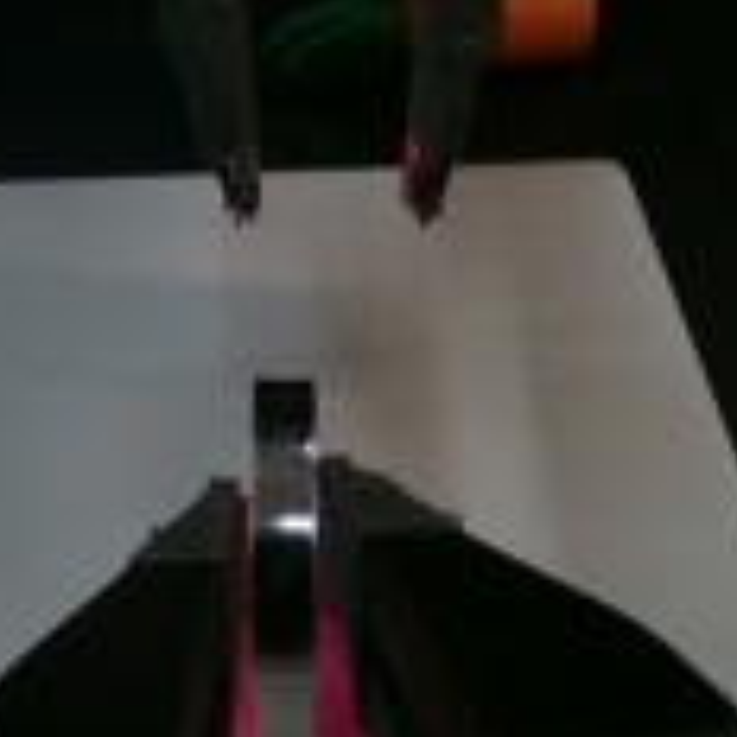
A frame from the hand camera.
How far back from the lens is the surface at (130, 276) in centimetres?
Approximately 32.0 cm.

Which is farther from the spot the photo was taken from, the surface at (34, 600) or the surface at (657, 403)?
The surface at (657, 403).

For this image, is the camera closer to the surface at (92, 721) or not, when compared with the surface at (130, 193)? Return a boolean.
True

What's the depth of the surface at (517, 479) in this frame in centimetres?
Approximately 27.8 cm.

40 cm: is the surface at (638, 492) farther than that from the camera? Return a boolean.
False

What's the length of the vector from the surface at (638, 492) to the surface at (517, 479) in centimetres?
Approximately 3.2 cm.

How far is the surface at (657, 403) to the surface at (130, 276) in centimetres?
Approximately 16.6 cm.

